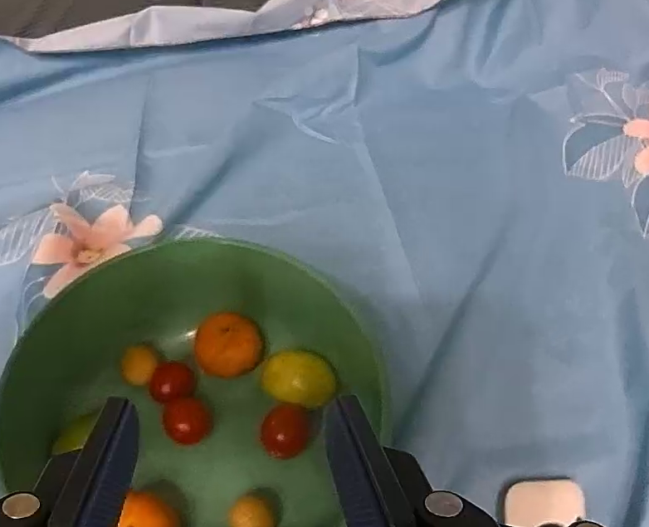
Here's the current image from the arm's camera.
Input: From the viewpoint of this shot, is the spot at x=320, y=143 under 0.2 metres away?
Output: No
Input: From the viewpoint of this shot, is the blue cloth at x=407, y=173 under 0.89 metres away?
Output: Yes
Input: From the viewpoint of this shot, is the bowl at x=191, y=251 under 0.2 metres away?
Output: No
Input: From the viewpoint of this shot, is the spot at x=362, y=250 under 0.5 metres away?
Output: Yes
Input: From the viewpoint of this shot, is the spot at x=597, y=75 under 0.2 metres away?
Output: No
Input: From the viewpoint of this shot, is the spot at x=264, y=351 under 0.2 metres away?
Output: No
